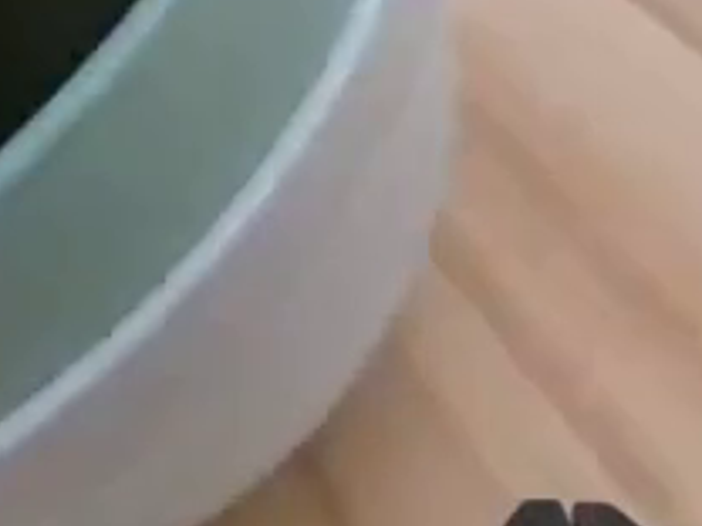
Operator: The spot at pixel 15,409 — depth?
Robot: 9.6 centimetres
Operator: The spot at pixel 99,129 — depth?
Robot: 8.8 centimetres
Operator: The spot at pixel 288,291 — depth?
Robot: 11.2 centimetres
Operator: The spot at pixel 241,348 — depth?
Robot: 11.1 centimetres
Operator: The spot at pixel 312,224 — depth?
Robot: 11.0 centimetres
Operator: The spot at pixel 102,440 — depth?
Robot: 10.4 centimetres
